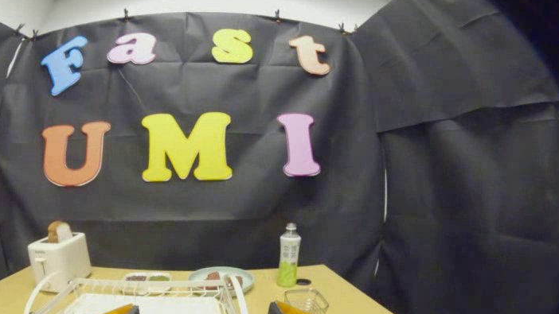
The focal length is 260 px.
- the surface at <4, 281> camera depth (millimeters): 328
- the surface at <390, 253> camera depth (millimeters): 997
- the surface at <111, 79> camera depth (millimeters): 870
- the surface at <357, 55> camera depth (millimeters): 1264
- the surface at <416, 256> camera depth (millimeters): 855
